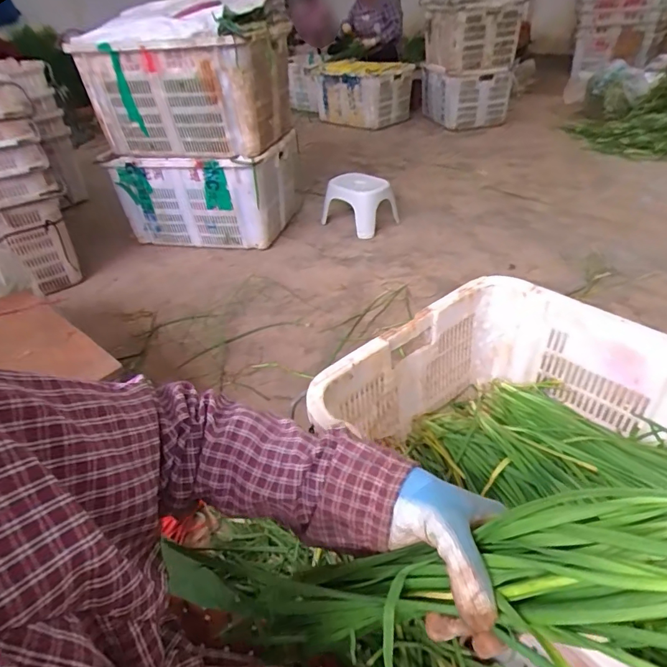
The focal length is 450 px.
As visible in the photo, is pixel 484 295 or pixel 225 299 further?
pixel 225 299

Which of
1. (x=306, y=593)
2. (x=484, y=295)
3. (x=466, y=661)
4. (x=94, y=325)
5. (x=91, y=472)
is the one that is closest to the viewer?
(x=91, y=472)

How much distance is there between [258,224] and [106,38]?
0.677 m

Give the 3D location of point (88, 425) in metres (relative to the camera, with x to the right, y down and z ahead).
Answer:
(-0.149, 0.056, 0.275)

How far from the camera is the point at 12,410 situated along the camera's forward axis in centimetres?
22.2

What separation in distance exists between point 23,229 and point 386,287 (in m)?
1.132

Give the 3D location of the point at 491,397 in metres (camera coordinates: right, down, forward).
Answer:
(0.310, 0.127, 0.886)

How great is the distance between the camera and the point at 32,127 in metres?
1.238

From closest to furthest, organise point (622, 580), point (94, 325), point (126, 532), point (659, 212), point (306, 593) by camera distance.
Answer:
1. point (622, 580)
2. point (126, 532)
3. point (306, 593)
4. point (94, 325)
5. point (659, 212)

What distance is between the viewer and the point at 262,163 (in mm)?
1525

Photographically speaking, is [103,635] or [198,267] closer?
[103,635]

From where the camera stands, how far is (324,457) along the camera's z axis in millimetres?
351

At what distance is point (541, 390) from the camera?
2.735ft

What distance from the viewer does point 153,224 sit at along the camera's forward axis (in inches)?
66.57

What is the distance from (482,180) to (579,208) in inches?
19.27

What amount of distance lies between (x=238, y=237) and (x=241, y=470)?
1417 mm

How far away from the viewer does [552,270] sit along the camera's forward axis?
4.760 ft

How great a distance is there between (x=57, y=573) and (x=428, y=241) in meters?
1.704

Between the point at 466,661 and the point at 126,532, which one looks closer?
the point at 126,532

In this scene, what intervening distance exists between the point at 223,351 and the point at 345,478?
3.299ft

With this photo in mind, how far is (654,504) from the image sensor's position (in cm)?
22.8

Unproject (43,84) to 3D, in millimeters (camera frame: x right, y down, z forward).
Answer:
(-1151, -990, 1791)

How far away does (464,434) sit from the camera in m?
0.760
